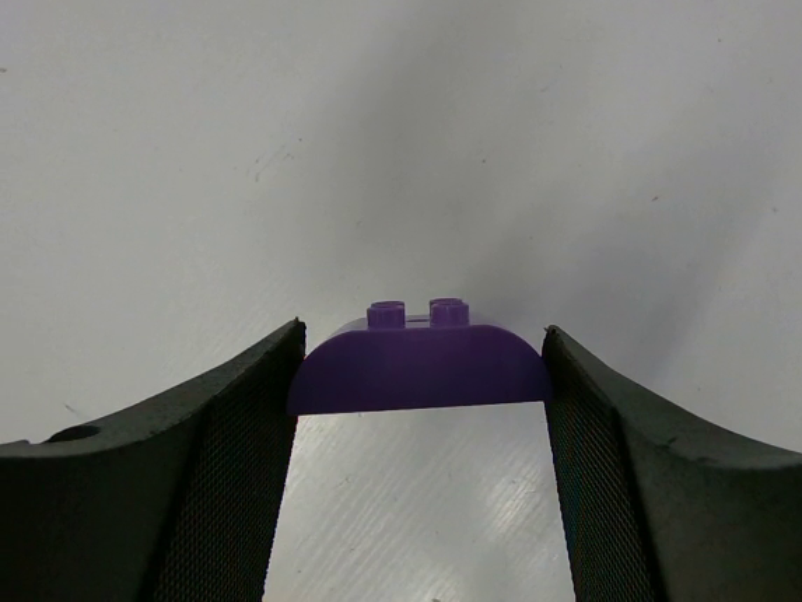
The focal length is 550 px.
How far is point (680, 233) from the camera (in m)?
0.309
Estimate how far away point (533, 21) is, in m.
0.327
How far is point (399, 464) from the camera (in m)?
0.293
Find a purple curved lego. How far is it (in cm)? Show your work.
Location: (421, 368)
Edges: (305, 358), (536, 352)
Span in the image = sqrt((536 - 305)^2 + (358 - 352)^2) = 231 px
Actual span: about 5.3 cm
Depth = focal length * actual span / span in the image = 550 * 5.3 / 231 = 12.6 cm
